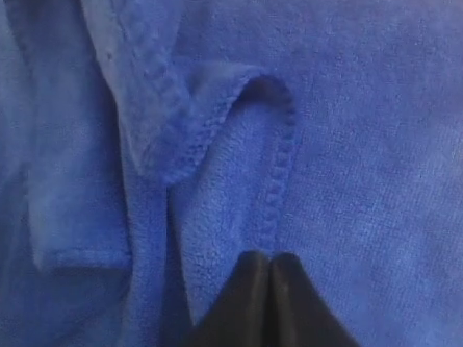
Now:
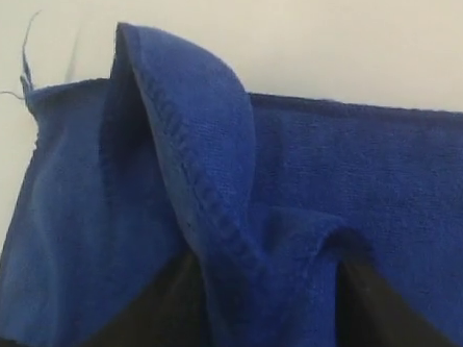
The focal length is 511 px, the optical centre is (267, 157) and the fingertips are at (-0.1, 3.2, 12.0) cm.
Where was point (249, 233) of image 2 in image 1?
[173, 70]
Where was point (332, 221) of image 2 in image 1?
[254, 70]
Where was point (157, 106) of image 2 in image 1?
out of view
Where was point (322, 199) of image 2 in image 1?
[248, 53]
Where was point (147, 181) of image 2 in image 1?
[61, 27]
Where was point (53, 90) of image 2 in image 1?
out of view
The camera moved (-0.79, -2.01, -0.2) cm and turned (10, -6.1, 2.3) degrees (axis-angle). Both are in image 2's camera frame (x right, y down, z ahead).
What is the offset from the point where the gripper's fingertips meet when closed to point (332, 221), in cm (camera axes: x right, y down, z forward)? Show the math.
Match in image 1: (254, 70)
Lens distortion: small
Without the rotation = (254, 70) rotated by (-10, 6.1, -2.3) degrees = (307, 159)
Disparity in y = 159 − 221 = -62 px
Pixels from centre = 159 − 157 = 2 px
Depth = (focal length × move down − pixels from centre × move ahead) ÷ disparity = (511 × (-2.01) − 2 × (-0.2)) ÷ (-62) = (-1027.11 − (-0.4)) ÷ (-62) = -1026.71 ÷ (-62) = 16.6 cm
Right of the camera = (x − centre x) × depth ÷ focal length = (332 − 267) × 16.6 ÷ 511 = 2.1 cm
Down from the camera = (y − centre y) × depth ÷ focal length = (221 − 157) × 16.6 ÷ 511 = 2.1 cm
From the fingertips = (right, down, depth) − fingertips = (2.1, 2.1, 16.6) − (-0.1, 3.2, 12.0) = (2.2, -1.1, 4.6) cm
If I closed now, would that point be between the fingertips? no
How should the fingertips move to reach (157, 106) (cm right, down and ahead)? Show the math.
Match in image 1: out of view, so can't triangulate
Estimated depth ≈ 12.6 cm
Right of the camera = (x − centre x) × depth ÷ focal length = (157 − 267) × 12.6 ÷ 511 = -2.7 cm
Down from the camera = (y − centre y) × depth ÷ focal length = (106 − 157) × 12.6 ÷ 511 = -1.3 cm
From the fingertips = (right, down, depth) − fingertips = (-2.7, -1.3, 12.6) − (-0.1, 3.2, 12.0) = (-2.6, -4.5, 0.6) cm
If I closed now, would that point be between the fingertips? no
